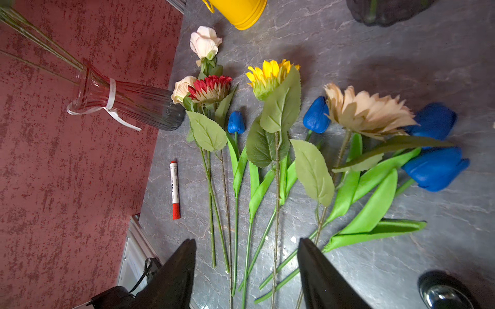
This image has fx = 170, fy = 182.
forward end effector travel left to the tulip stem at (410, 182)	0.085 metres
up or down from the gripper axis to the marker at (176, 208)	down
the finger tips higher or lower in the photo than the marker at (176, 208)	lower
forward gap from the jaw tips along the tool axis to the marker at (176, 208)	0.272 metres
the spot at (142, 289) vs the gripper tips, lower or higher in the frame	lower
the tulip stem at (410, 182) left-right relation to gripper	right
